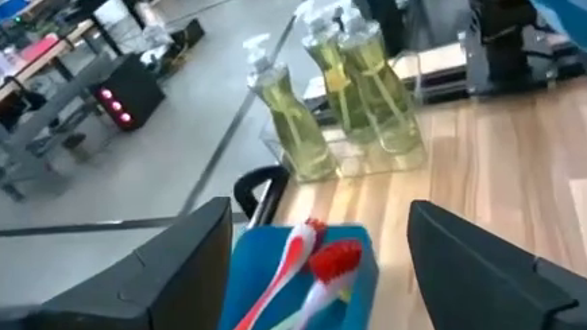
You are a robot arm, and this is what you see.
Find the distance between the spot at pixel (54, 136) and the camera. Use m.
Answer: Maybe 3.449 m.
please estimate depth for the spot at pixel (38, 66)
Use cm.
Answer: Around 316.5 cm.
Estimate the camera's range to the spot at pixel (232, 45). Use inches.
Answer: The depth is 168.2 in.
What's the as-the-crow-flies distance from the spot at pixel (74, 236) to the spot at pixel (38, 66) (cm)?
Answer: It comes to 135.0 cm.
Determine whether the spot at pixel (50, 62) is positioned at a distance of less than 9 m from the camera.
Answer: Yes
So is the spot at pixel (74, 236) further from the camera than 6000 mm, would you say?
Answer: No
